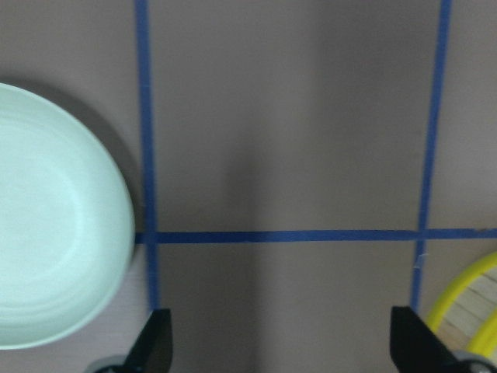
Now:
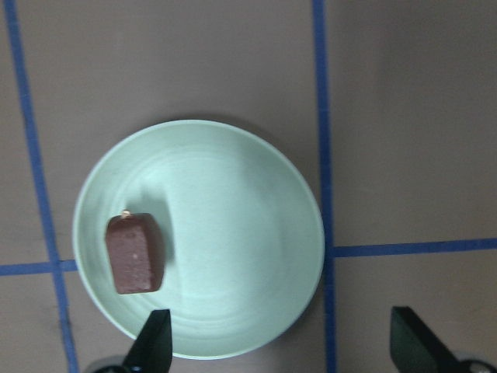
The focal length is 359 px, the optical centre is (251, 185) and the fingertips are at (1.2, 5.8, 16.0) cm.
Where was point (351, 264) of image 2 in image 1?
[175, 251]
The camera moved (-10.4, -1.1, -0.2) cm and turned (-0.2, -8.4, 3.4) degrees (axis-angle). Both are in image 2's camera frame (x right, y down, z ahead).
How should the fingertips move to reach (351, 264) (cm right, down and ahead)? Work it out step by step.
Same point in image 1: (175, 251)
Lens distortion: small
Without the rotation = (175, 251) rotated by (0.2, 8.4, -3.4) degrees = (233, 251)
Shift in x = 233 - 351 = -118 px
Pixels from centre = 233 - 251 = -18 px
Depth = (focal length * move right - pixels from centre * move ahead) / shift = (359 * (-10.4) - (-18) * (-0.2)) / (-118) = (-3733.6 - 3.6) / (-118) = -3737.2 / (-118) = 31.7 cm
Right of the camera = (x - centre x) * depth / focal length = (351 - 251) * 31.7 / 359 = 8.8 cm
Down from the camera = (y - centre y) * depth / focal length = (264 - 185) * 31.7 / 359 = 7.0 cm
Offset = (right, down, depth) - fingertips = (8.8, 7.0, 31.7) - (1.2, 5.8, 16.0) = (7.6, 1.2, 15.7) cm
Between the fingers? no
